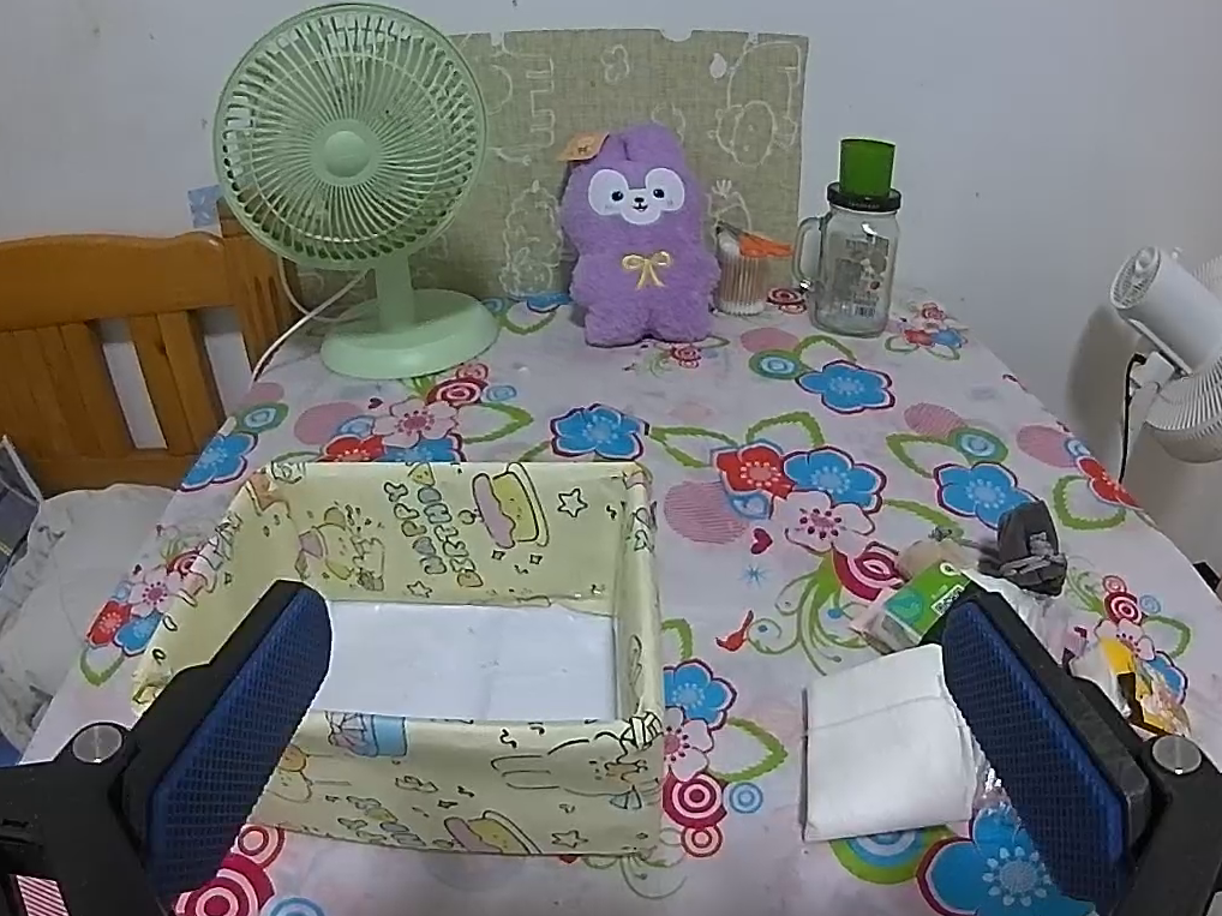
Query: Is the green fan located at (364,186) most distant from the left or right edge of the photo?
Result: right
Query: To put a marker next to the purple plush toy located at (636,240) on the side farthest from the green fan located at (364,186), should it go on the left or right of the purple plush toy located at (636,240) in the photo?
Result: right
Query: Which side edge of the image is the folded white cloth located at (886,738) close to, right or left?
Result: right
